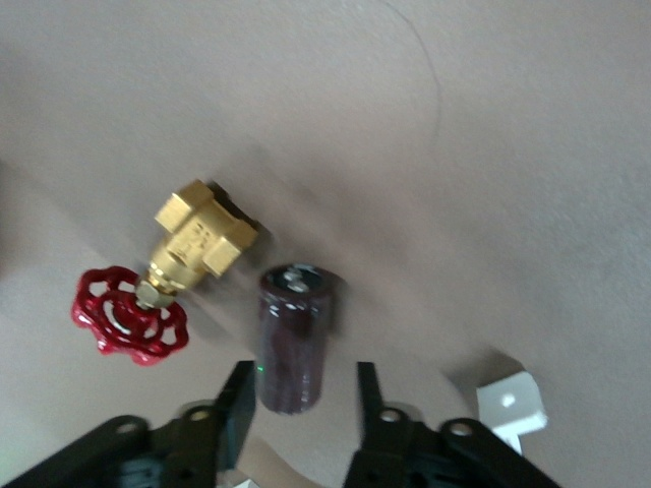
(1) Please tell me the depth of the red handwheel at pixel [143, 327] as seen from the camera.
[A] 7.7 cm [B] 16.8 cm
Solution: B
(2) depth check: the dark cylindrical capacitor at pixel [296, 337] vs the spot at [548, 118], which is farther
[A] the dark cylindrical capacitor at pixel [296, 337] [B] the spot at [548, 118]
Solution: A
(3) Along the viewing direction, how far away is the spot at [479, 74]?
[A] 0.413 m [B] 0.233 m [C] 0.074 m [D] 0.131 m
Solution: D
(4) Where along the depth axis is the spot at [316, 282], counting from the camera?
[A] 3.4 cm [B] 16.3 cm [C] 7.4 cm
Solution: B
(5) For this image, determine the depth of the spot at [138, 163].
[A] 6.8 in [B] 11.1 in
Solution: A
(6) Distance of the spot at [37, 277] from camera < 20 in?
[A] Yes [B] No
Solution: A
